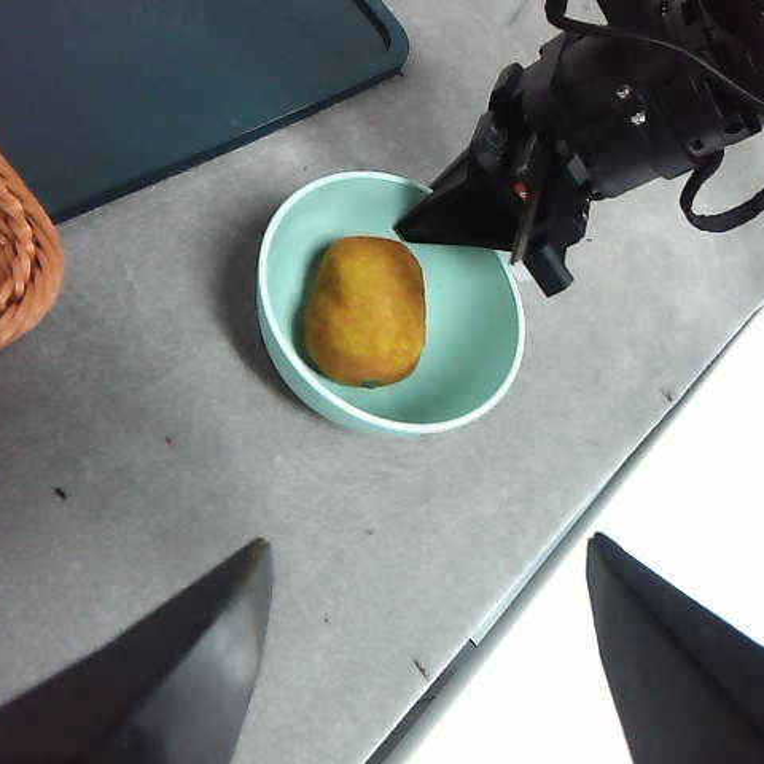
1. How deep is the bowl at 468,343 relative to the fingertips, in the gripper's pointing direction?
Around 22.5 cm.
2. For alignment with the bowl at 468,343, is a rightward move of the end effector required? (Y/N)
Y.
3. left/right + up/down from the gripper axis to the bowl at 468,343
1.6 cm right; 3.2 cm down.
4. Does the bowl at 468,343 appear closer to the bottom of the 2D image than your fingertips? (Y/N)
N.
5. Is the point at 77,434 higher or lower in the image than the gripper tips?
Higher.
